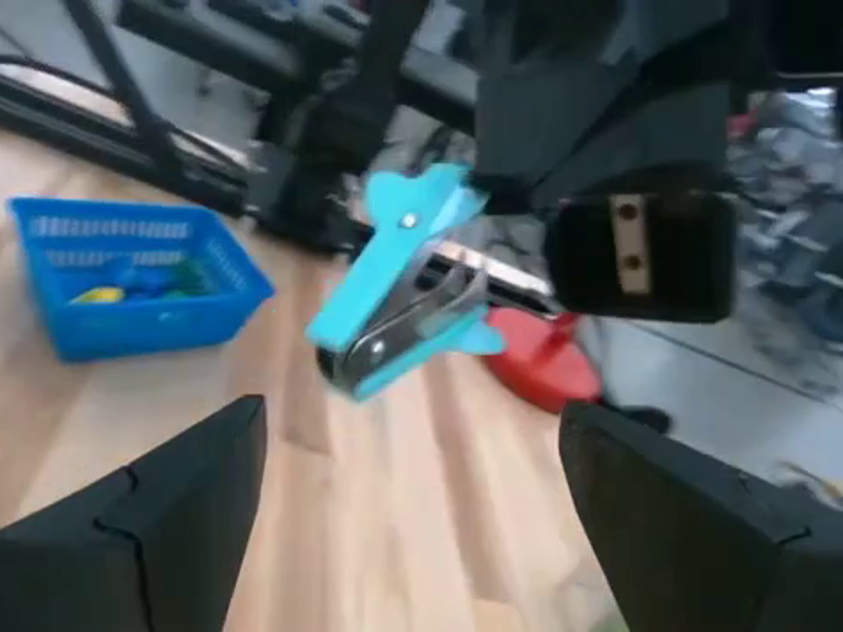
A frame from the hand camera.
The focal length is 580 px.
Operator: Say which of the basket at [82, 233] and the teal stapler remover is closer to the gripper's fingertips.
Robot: The teal stapler remover
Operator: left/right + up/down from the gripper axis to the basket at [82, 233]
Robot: 214 mm to the left and 28 mm down
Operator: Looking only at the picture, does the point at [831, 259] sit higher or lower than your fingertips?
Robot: Higher
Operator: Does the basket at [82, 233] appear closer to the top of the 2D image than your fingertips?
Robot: Yes
